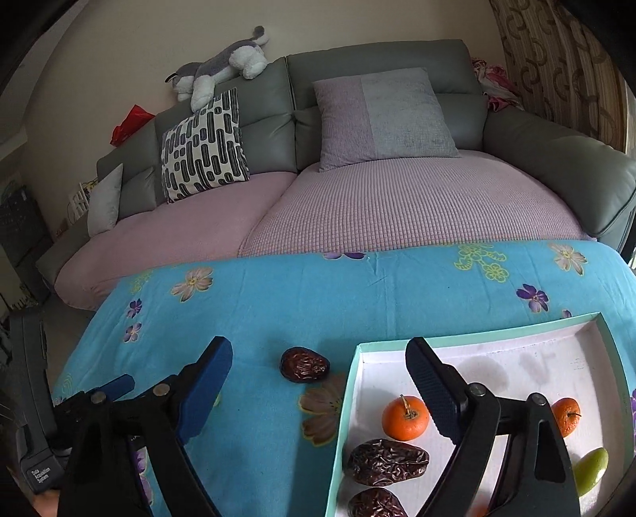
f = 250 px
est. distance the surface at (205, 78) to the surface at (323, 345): 123 cm
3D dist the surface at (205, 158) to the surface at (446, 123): 85 cm
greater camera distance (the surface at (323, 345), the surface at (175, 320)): the surface at (175, 320)
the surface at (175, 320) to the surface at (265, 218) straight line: 30 cm
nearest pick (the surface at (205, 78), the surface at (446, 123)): the surface at (446, 123)
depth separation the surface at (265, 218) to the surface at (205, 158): 19 cm
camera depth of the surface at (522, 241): 28 cm
